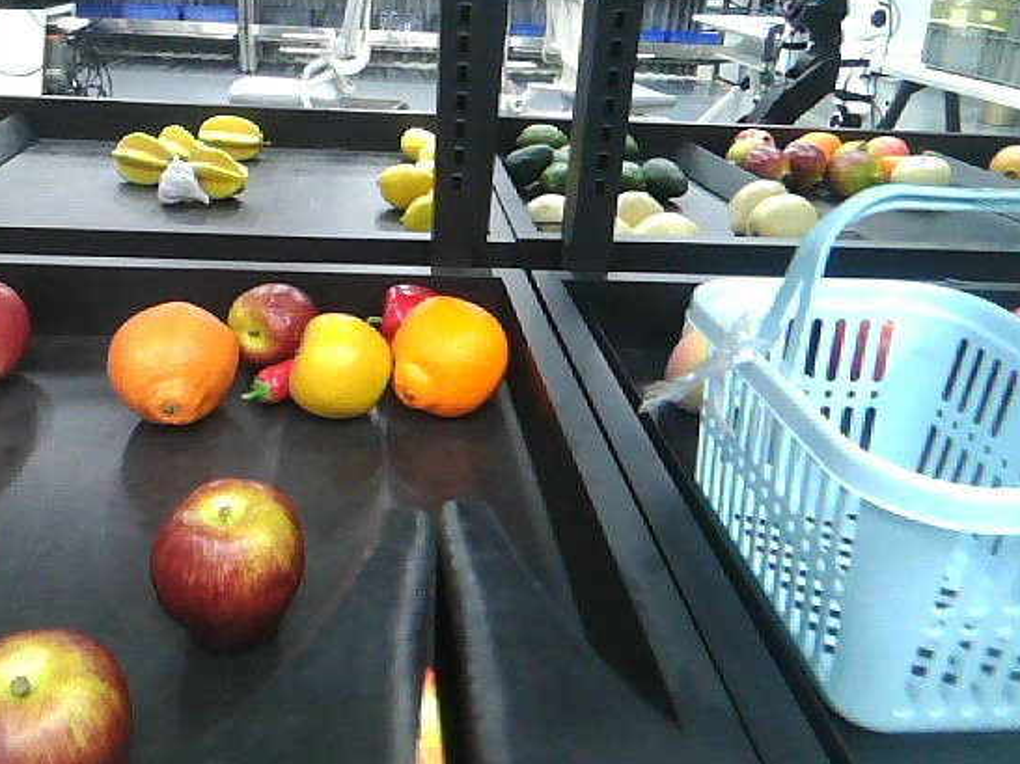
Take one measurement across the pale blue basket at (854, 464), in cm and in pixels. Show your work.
Actual size ~ 25.5 cm
Opposite edges: (854, 198), (854, 723)
Size in the image = 723 - 198 = 525 px
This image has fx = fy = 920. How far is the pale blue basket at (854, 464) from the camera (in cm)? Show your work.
Depth = focal length * actual size / size in the image = 920 * 25.5 / 525 = 44.7 cm
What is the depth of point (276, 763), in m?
0.066
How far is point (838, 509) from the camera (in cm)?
43.8
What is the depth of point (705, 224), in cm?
127.2
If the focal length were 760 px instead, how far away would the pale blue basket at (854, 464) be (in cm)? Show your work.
Depth = focal length * actual size / size in the image = 760 * 25.5 / 525 = 36.9 cm
